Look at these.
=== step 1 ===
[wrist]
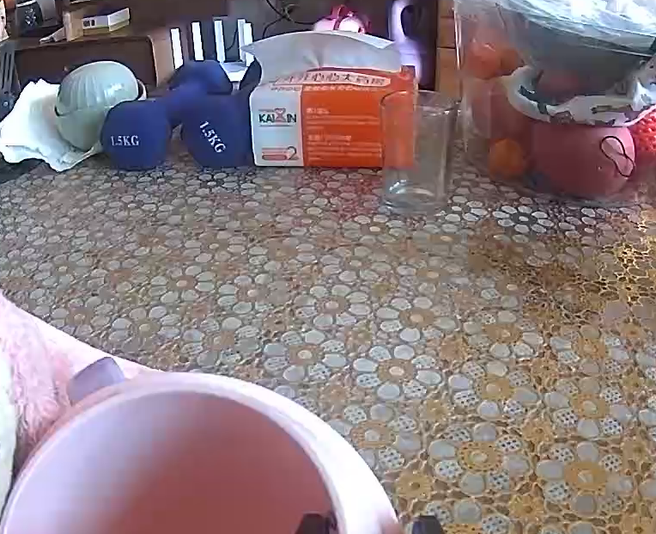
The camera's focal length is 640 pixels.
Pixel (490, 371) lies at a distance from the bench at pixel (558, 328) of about 57 mm.
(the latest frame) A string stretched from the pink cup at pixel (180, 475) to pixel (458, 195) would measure 369 mm.
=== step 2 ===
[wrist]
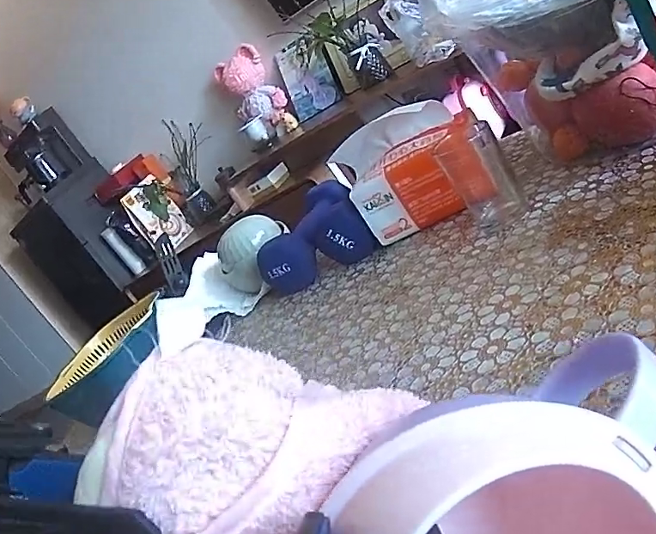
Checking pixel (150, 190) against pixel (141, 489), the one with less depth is pixel (141, 489).
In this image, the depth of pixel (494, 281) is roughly 441 mm.
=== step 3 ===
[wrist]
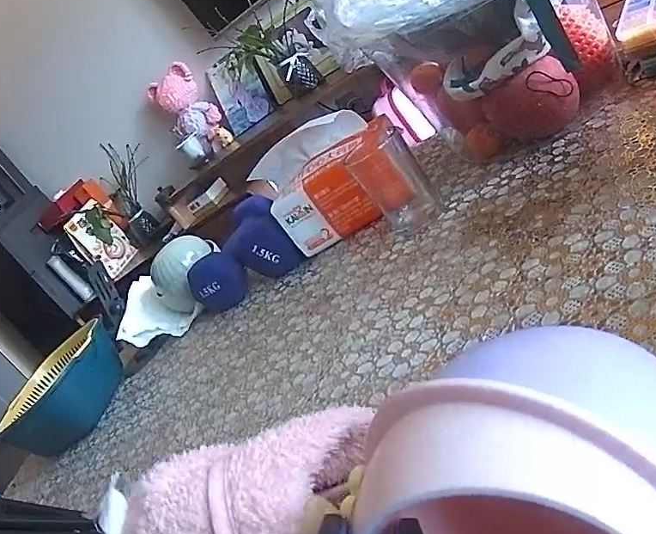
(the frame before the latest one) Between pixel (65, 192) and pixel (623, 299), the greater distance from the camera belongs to pixel (65, 192).
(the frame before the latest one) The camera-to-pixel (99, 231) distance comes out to 2775 mm.
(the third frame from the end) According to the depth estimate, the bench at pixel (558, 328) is 339 mm from the camera.
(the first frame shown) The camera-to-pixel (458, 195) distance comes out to 479 mm.
